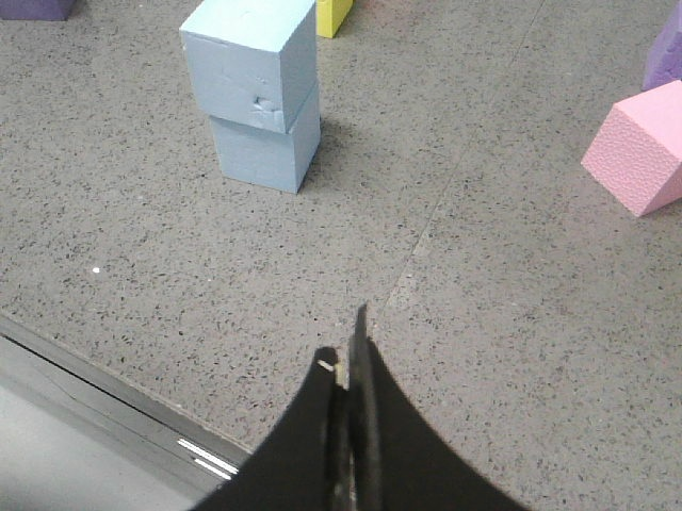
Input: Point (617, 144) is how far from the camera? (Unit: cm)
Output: 37.1 cm.
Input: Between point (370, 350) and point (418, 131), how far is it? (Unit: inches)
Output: 13.4 in.
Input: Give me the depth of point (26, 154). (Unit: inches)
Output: 15.7 in.
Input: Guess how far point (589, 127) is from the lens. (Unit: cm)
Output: 43.2 cm.
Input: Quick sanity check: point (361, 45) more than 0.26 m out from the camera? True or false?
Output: True.
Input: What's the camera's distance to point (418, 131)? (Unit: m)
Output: 0.424 m.
